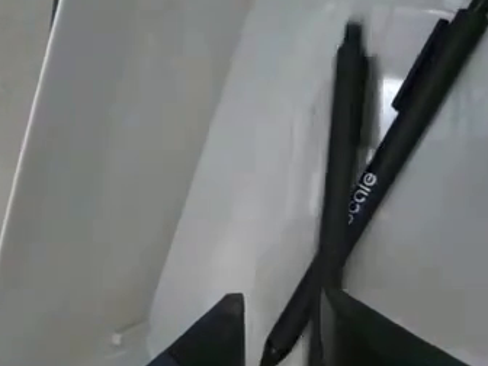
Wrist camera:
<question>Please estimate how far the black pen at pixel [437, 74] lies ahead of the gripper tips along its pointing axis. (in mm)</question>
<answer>Approx. 60 millimeters.</answer>
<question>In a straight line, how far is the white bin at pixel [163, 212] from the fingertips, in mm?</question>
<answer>Roughly 87 millimeters.</answer>
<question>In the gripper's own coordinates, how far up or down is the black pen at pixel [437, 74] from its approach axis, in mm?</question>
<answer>Looks like 51 millimeters up.</answer>
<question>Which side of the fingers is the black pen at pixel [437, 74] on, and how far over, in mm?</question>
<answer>Roughly 53 millimeters right.</answer>
